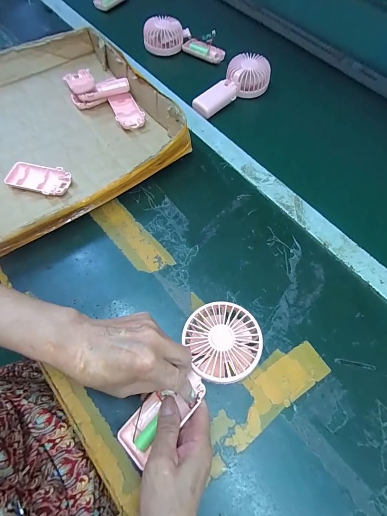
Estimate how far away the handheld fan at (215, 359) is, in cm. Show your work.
Opposite edges: (117, 438), (253, 316)
Actual span ≈ 19.7 cm
Span in the image = √((253 - 117)² + (438 - 316)²) = 183 px
Focal length ≈ 270 px
Distance = focal length · actual span / span in the image = 270 · 19.7 / 183 = 29.1 cm
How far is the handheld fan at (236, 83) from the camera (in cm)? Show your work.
Opposite edges: (264, 57), (205, 119)
Actual span ≈ 16.7 cm
Span in the image = √((264 - 205)² + (119 - 57)²) = 86 px
Distance = focal length · actual span / span in the image = 270 · 16.7 / 86 = 52.4 cm
